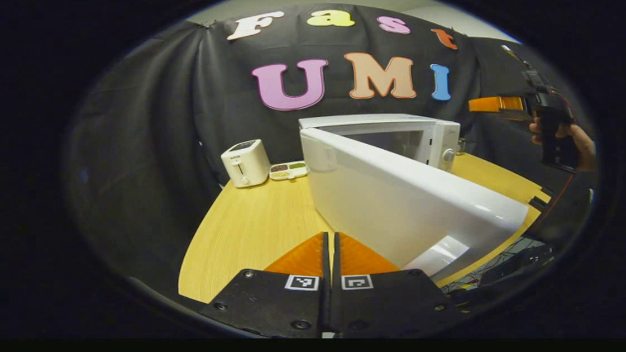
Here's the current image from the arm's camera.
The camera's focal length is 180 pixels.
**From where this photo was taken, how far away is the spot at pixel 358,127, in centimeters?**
34.2 centimeters.

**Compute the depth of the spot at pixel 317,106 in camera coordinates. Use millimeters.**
689 millimeters.

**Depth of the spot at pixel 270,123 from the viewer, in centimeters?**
72.2 centimeters.

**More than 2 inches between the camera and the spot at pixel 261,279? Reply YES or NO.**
YES.

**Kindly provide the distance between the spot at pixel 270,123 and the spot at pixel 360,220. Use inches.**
25.5 inches.

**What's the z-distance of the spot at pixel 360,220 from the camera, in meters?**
0.214 meters.

